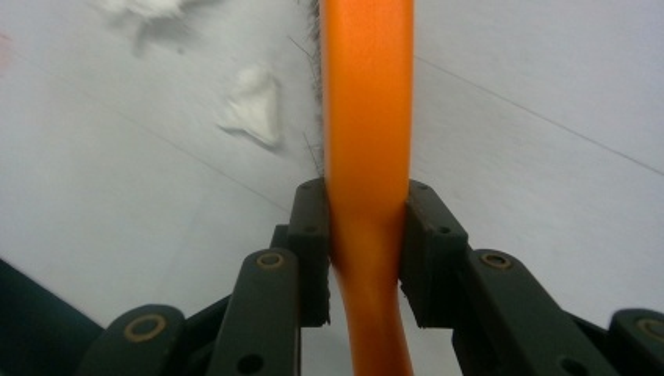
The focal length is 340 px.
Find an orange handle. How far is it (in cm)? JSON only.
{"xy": [365, 25], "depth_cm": 8.3}
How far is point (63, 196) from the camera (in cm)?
18.8
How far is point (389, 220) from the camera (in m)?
0.092
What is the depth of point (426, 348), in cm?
15.6
